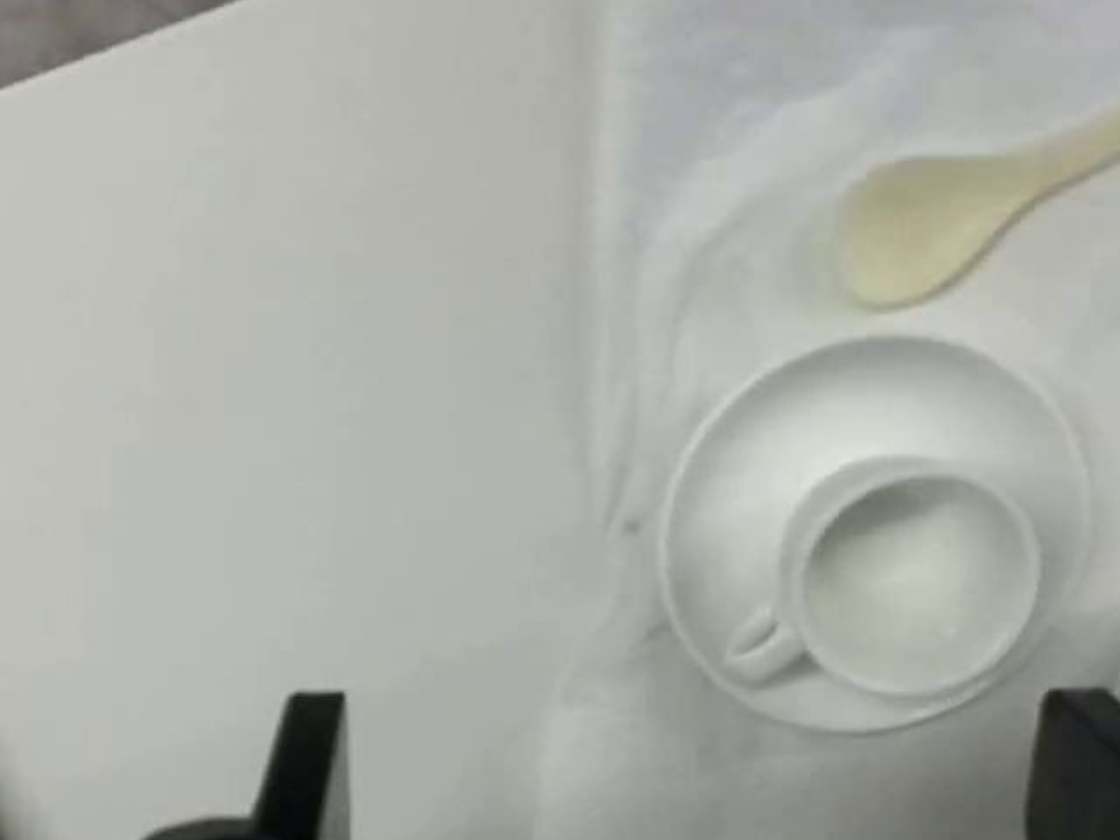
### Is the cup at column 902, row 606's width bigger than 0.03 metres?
yes

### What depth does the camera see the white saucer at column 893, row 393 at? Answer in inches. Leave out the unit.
13.7

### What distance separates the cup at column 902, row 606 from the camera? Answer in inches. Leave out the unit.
14.5

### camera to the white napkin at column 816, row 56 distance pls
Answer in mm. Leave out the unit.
330

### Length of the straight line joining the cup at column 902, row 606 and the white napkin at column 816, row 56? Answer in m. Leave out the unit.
0.152

